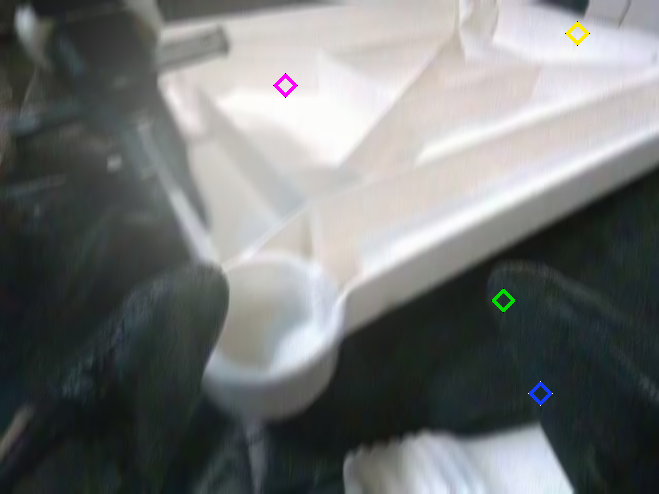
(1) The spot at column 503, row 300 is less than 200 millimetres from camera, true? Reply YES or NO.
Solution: YES.
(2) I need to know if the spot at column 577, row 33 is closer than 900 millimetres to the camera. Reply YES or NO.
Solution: YES.
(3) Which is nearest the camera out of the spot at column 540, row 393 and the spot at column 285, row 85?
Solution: It's the spot at column 540, row 393.
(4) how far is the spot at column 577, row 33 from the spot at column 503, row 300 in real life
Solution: 499 millimetres or so.
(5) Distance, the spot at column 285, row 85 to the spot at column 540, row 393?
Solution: ~396 millimetres
